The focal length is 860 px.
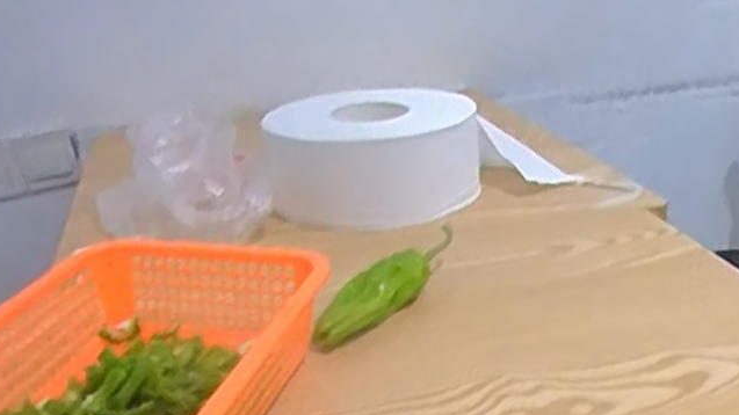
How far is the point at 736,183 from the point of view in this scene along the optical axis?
1.493 metres

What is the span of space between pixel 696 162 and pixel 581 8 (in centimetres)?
39.1

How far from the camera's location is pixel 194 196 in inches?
30.29

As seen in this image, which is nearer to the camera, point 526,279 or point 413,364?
point 413,364

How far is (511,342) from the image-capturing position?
614 millimetres

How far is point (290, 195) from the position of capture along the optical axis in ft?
2.642

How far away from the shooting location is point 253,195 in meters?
0.796

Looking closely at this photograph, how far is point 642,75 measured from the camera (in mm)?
1364

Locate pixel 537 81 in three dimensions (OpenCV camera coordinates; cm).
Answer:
(25.1, -18.8, 128.2)

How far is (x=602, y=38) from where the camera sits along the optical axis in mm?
1300

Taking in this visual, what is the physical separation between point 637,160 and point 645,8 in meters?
0.259

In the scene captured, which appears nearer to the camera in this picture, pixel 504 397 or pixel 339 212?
pixel 504 397

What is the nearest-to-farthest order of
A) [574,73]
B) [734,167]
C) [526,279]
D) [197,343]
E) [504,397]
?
[504,397]
[197,343]
[526,279]
[574,73]
[734,167]

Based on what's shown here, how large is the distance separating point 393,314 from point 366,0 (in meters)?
0.433

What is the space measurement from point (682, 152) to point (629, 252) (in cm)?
82.1

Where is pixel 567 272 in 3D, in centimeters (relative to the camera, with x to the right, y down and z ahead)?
(16.2, 5.4, 70.1)

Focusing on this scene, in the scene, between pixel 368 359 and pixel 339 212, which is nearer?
pixel 368 359

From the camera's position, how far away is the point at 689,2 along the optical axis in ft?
4.390

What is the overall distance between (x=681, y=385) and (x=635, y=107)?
928 millimetres

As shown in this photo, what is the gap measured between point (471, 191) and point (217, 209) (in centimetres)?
27.5

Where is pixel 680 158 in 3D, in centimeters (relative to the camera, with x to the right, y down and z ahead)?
(52.7, -8.4, 146.0)

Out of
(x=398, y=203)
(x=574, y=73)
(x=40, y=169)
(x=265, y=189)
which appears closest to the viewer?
(x=265, y=189)

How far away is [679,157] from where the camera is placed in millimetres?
1457
